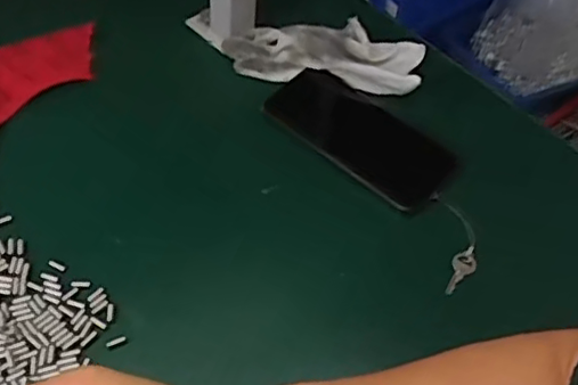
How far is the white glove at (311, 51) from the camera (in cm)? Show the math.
Endpoints: (227, 38), (421, 63)
Real span ≈ 17.5 cm
Span in pixels = sqrt((421 - 227)^2 + (63 - 38)^2) = 196 px
Focal length ≈ 660 px
Distance = focal length * real span / span in pixels = 660 * 17.5 / 196 = 58.9 cm
